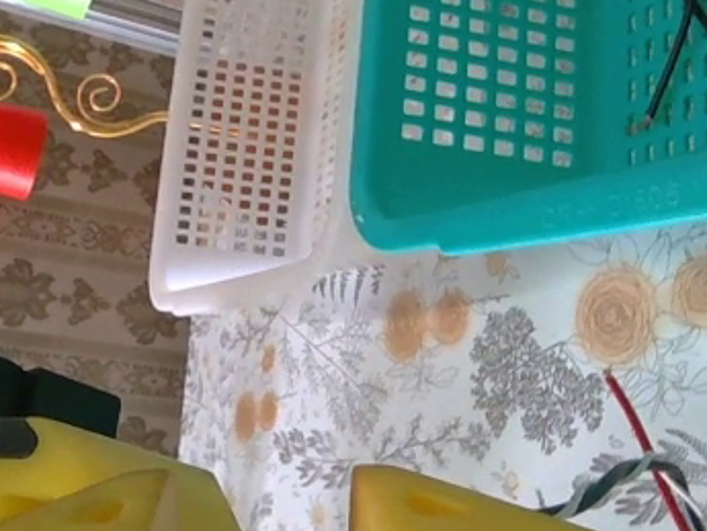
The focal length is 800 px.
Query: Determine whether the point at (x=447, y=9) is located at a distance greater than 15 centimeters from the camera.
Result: Yes.
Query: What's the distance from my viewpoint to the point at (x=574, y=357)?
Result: Around 35.8 centimeters.
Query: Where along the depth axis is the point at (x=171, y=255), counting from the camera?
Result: Around 54.6 centimeters.
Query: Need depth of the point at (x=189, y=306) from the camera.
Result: Around 47.3 centimeters.
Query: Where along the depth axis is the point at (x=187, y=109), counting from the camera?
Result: Around 56.3 centimeters.
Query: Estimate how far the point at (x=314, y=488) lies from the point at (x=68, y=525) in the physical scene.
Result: Around 46.5 centimeters.
